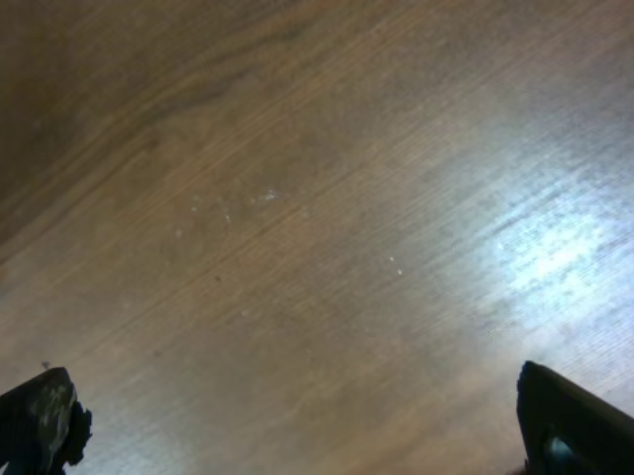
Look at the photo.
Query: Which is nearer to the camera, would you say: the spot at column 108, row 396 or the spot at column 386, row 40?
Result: The spot at column 386, row 40.
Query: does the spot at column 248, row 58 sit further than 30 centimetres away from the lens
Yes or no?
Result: No.
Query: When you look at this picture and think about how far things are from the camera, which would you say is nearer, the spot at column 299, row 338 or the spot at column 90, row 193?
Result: The spot at column 90, row 193.
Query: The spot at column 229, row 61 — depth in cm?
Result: About 21.8 centimetres.
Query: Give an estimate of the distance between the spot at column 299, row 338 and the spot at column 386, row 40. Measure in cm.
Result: About 17.5 centimetres.
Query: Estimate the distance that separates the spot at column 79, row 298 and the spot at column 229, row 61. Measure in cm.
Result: About 16.2 centimetres.
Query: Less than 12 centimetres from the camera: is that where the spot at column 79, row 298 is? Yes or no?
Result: No.
